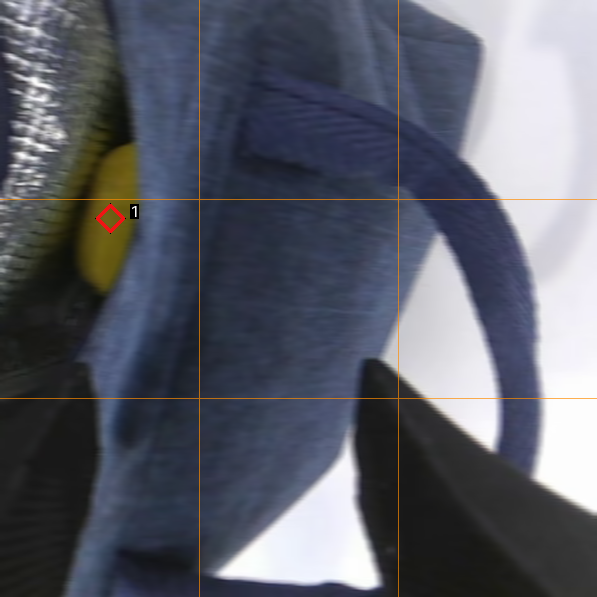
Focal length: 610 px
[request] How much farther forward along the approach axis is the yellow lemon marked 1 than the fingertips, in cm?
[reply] 12.2 cm
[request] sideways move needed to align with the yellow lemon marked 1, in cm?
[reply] 4.0 cm left
